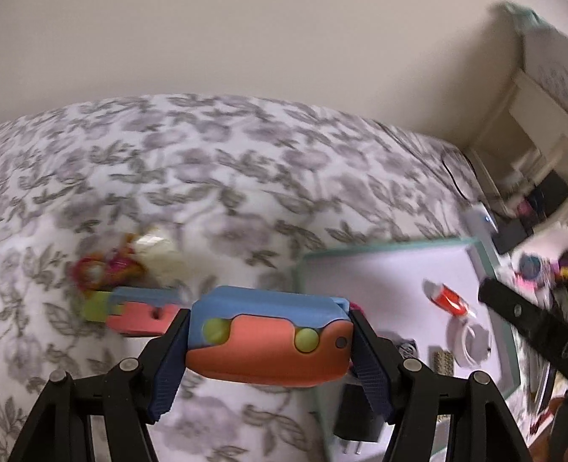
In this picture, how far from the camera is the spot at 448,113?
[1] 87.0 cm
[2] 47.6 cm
[2] 47.6 cm
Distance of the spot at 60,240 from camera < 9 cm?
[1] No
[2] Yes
[1] No
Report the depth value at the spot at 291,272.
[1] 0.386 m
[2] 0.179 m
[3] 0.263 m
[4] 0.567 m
[3] 0.263 m
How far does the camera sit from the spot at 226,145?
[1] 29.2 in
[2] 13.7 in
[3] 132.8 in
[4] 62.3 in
[2] 13.7 in
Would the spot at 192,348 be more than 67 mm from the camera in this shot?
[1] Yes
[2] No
[1] Yes
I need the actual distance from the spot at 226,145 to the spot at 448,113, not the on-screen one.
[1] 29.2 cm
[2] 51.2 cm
[2] 51.2 cm
